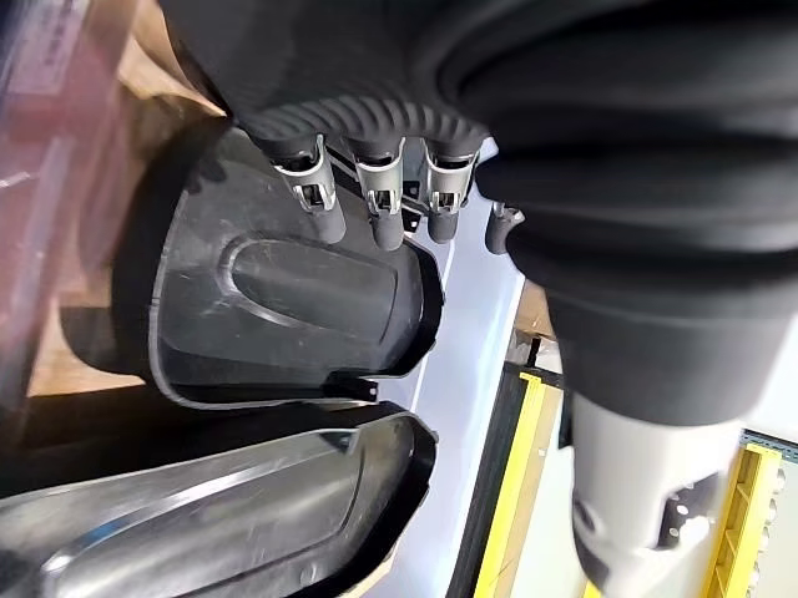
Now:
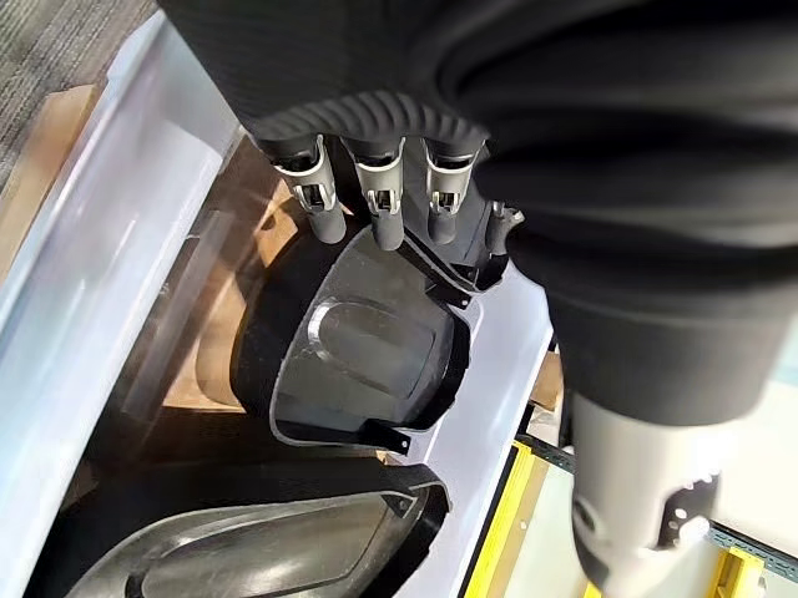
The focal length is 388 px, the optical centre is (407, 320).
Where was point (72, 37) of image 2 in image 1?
out of view
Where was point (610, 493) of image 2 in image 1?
on the gripper
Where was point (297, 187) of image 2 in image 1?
on the gripper
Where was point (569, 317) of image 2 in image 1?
on the gripper
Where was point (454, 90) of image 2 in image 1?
on the gripper
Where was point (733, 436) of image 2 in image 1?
on the gripper
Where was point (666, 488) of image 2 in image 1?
on the gripper
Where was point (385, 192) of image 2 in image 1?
on the gripper
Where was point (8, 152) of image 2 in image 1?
out of view
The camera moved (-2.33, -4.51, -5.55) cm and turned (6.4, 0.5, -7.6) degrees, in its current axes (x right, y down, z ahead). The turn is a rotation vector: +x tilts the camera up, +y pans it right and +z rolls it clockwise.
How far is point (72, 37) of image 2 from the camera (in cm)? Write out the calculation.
Same point in image 1: out of view, so can't triangulate
Estimated depth ≈ 66.2 cm
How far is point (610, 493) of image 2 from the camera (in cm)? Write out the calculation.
Same point in image 1: it moves with the camera, so can't triangulate
Estimated depth ≈ 6.9 cm
